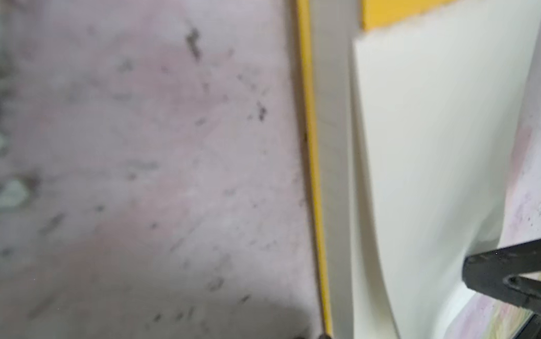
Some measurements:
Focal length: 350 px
depth to point column 466, row 40:
7.4 cm.
viewer distance to point column 262, row 291:
8.0 cm.
nearer to lens (point column 245, row 222 / point column 453, row 293):
Point column 245, row 222.
deeper object, point column 376, row 17 vs point column 491, row 57:
Point column 491, row 57.
